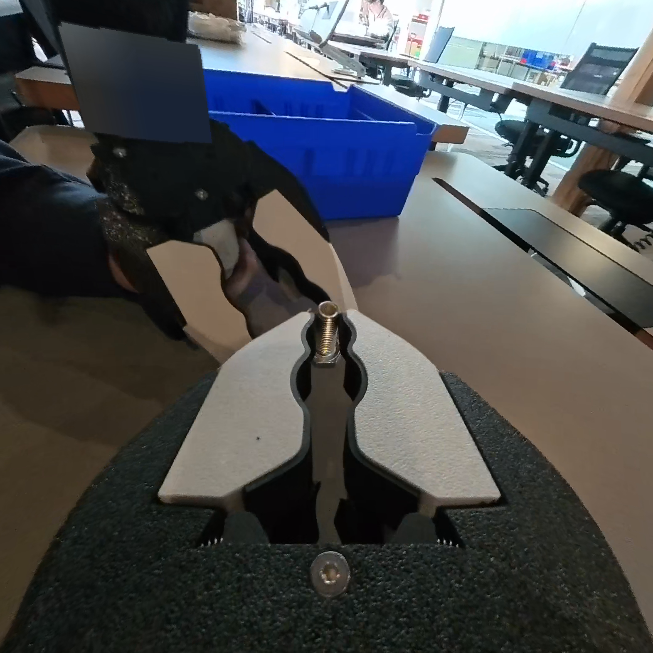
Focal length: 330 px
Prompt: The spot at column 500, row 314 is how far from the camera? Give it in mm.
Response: Approx. 299 millimetres

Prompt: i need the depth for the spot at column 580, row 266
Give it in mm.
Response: Approx. 390 millimetres

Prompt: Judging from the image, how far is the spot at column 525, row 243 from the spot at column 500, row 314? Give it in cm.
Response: Approx. 18.4 centimetres

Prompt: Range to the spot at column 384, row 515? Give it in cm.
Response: Approx. 6.9 centimetres

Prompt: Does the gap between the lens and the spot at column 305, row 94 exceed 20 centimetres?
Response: Yes

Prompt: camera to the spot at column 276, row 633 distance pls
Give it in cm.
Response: Approx. 4.1 centimetres

